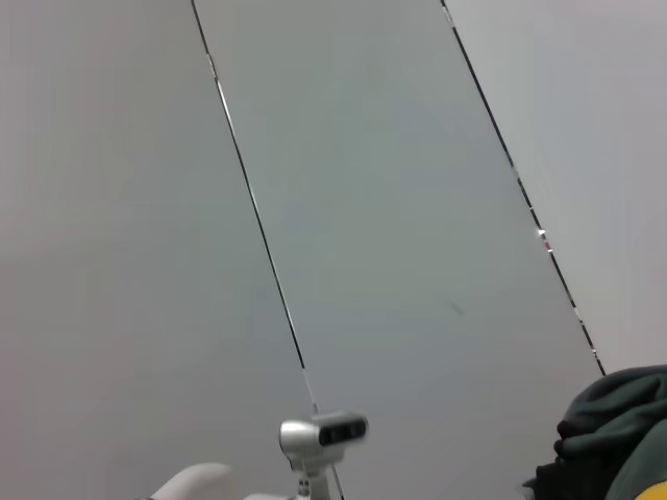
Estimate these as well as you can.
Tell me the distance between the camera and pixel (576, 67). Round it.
0.86 m
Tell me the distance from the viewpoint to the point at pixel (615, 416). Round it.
0.61 m
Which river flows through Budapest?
The Danube
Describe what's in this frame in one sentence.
A tilted view of pale grey panels with narrow seams between them, a small silver device with a dark front at the bottom, a rounded white shape next to it, and dark green fabric at the lower right.
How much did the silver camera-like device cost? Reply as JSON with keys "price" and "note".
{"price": null, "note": "can't tell the price from a photo"}
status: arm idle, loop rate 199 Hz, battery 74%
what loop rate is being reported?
199 Hz
